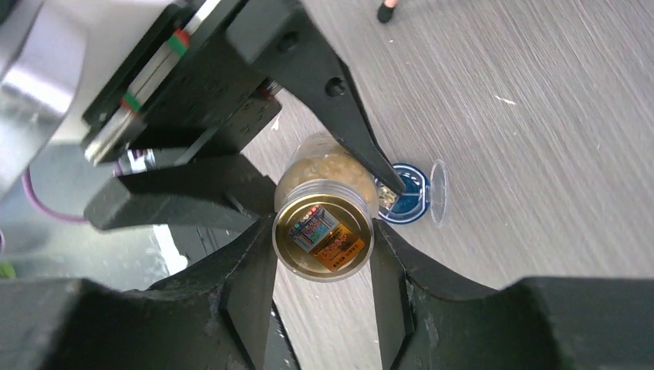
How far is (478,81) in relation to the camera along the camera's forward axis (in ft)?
1.333

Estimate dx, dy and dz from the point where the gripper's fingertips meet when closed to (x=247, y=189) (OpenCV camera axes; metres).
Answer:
(-0.038, -0.015, 0.019)

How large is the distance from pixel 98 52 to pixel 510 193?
1.358ft

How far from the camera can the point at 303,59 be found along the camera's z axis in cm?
10.8

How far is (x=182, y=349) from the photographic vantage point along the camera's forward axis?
0.059 meters

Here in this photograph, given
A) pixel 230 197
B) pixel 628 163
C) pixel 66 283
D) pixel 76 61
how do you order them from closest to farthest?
pixel 66 283 → pixel 76 61 → pixel 230 197 → pixel 628 163

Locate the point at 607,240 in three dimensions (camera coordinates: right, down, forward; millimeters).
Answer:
(311, 61, 369)

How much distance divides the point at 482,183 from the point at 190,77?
1.231 ft

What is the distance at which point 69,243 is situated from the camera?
0.523m

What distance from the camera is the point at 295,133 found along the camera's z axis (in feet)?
1.487

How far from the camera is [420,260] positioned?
9.2 cm

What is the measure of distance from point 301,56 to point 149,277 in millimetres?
493

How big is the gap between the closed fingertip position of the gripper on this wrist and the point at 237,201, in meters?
0.040

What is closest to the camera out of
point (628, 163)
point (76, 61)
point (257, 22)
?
point (76, 61)

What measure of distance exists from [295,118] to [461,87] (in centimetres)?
21.6

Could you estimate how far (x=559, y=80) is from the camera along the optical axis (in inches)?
15.23

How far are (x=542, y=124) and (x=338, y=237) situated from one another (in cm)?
37.0

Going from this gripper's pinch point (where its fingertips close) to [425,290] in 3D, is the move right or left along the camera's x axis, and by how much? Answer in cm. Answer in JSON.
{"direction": "right", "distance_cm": 2.3}

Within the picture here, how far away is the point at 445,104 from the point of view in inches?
16.29

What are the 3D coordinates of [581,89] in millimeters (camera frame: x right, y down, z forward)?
(292, -112, 381)

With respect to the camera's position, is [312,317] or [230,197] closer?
[230,197]

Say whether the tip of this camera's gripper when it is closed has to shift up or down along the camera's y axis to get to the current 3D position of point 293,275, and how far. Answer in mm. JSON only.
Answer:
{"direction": "down", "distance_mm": 103}

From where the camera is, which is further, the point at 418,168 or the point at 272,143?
the point at 272,143

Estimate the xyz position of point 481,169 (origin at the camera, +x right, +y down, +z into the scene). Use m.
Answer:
(0.184, -0.021, 0.401)

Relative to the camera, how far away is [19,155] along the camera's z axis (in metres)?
0.061

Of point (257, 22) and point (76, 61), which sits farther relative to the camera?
point (257, 22)

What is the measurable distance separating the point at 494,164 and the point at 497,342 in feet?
1.322
